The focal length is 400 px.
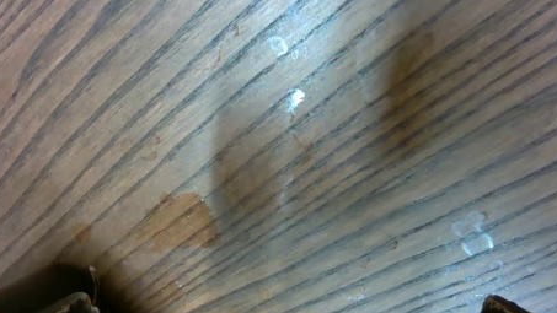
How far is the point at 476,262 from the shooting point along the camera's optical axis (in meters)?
0.14

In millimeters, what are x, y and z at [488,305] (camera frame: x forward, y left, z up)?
(89, -48, -34)

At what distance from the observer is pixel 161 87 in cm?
14.6

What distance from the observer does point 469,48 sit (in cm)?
12.4

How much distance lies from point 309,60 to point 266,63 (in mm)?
15

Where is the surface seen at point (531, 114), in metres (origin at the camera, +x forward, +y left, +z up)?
(0.126, -0.081, 0.013)

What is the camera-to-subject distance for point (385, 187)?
14.1 cm

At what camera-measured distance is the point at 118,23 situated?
0.14 metres

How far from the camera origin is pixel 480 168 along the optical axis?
0.13 meters

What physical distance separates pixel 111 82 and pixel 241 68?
5.1 cm

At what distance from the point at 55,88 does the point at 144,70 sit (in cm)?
3.8

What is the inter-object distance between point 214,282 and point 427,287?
3.33 inches

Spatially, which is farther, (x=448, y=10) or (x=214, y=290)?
(x=214, y=290)

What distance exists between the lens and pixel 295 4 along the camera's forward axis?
5.14 inches

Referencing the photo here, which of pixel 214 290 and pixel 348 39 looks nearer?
pixel 348 39

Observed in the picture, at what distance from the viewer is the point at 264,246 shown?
0.512 feet

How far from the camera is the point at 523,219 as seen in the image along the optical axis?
0.13m

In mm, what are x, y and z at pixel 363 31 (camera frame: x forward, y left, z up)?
(129, -27, 40)

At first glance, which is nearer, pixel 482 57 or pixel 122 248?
pixel 482 57

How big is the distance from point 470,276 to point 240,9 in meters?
0.12

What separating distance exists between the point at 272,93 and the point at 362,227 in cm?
5.9
